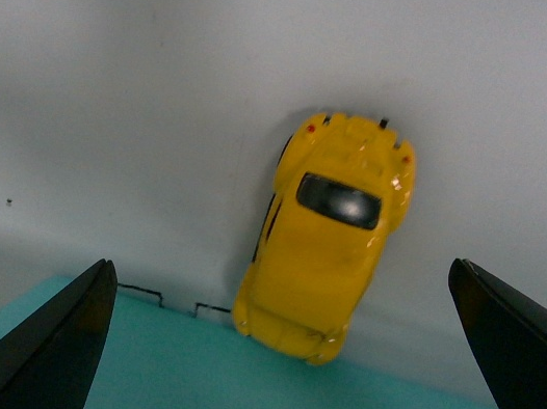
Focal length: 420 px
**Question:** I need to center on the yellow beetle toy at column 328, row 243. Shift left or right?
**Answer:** Right

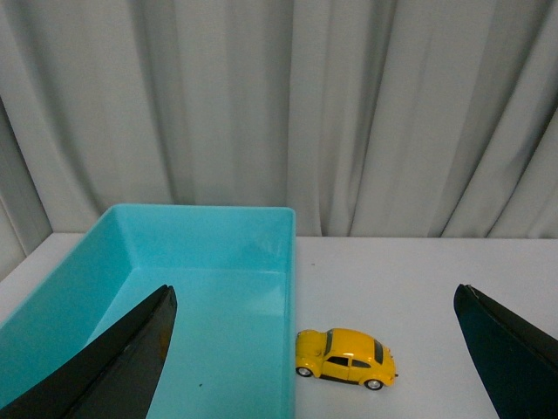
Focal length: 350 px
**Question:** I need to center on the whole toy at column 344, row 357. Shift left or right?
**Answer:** Right

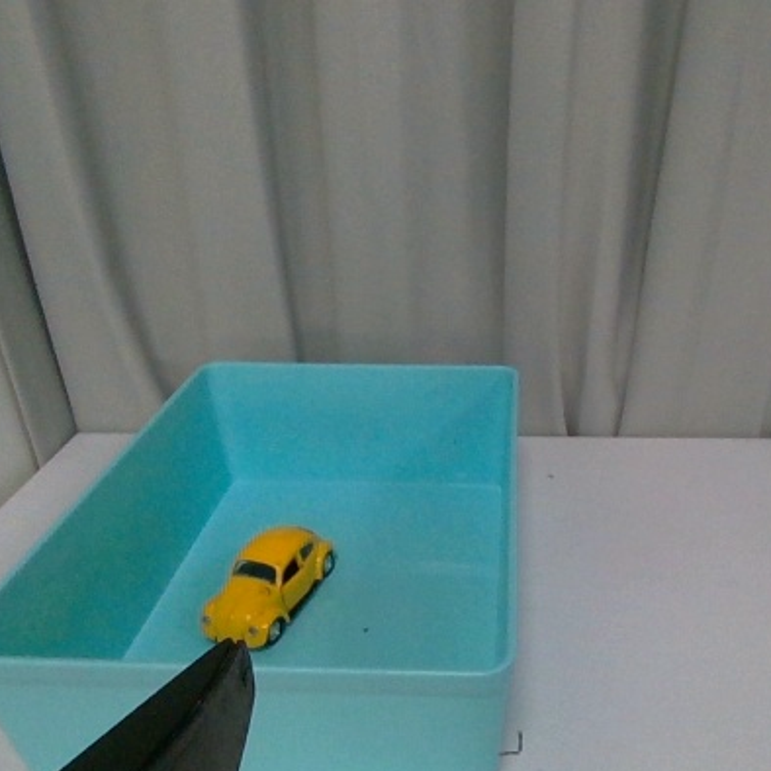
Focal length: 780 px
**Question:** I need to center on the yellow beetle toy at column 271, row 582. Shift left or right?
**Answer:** Left

